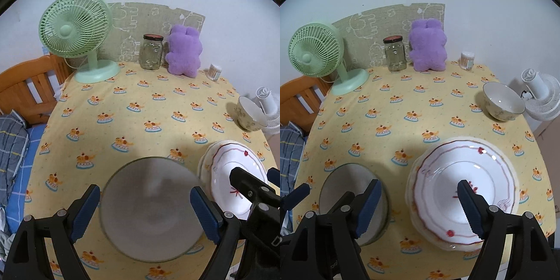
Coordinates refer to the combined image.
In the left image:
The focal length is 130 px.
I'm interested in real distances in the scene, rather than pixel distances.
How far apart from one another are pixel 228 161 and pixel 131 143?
0.21 metres

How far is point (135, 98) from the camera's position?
1.166ft

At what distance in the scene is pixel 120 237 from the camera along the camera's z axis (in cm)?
11.1

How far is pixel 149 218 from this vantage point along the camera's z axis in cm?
12.8

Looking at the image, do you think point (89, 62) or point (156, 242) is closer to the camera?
point (156, 242)

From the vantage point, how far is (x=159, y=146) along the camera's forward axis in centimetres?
27.3

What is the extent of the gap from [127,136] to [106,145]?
49 mm

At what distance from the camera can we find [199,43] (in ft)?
1.21

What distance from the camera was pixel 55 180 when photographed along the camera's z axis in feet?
0.71

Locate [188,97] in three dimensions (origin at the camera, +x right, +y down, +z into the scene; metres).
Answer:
(0.148, -0.133, 0.377)

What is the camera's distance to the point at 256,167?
20.6 cm

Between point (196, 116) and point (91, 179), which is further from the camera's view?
point (196, 116)

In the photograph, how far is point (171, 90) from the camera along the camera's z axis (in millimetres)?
390

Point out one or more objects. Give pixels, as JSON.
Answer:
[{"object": "grey glass plate", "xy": [151, 210]}]

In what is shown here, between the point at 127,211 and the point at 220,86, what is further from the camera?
the point at 220,86

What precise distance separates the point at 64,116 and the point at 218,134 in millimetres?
410

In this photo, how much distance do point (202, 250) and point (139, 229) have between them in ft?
0.50

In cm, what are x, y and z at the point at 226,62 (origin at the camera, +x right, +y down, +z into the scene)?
(42.0, -40.1, 47.4)
